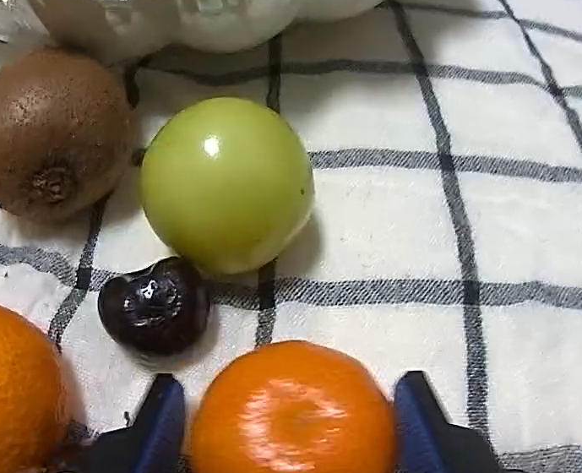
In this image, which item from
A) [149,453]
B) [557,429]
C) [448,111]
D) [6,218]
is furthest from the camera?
[448,111]

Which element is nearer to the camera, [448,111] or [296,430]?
[296,430]

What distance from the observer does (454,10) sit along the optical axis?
0.233 metres

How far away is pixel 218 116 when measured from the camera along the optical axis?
13.3 cm

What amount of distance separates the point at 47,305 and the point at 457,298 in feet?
0.412

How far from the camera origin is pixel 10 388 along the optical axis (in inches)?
4.10

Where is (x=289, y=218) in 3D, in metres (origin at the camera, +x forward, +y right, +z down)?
(0.134, 0.000, -0.005)

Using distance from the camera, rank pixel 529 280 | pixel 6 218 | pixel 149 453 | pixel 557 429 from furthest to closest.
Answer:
pixel 6 218
pixel 529 280
pixel 557 429
pixel 149 453

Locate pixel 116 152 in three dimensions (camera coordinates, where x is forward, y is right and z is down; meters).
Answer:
(0.154, -0.054, -0.026)

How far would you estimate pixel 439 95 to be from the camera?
19.8cm

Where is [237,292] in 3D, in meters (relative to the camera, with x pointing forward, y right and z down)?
(0.153, -0.016, 0.017)

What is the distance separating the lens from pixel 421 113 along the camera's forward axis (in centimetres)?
19.3

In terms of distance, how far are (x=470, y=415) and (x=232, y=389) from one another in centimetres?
6.6

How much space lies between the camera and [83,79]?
5.76 inches

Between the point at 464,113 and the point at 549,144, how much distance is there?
3.6 cm

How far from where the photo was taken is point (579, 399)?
128 mm

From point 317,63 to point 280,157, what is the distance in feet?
0.317

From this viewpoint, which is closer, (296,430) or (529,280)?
(296,430)

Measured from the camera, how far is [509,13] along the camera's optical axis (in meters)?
0.233

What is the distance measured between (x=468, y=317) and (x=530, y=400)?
3.1cm

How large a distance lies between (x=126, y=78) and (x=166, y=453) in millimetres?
156

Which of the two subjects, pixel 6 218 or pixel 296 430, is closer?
pixel 296 430

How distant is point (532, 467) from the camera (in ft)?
0.388
